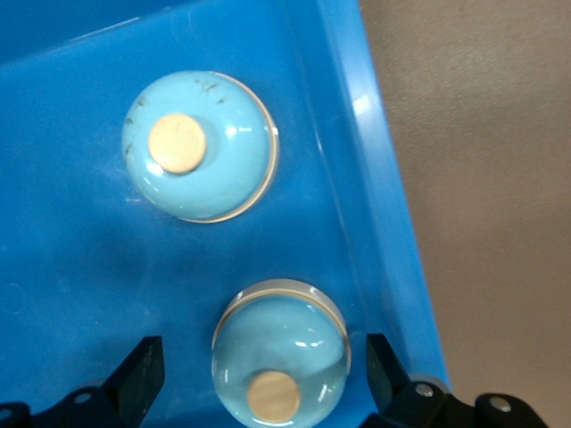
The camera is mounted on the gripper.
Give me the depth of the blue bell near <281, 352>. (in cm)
13.2 cm
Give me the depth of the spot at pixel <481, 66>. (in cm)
15.1 cm
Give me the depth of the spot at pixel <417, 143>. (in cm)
15.6 cm
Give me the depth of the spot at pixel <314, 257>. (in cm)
16.4 cm
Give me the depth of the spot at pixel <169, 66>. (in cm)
15.7 cm
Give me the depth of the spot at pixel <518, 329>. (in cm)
16.4 cm
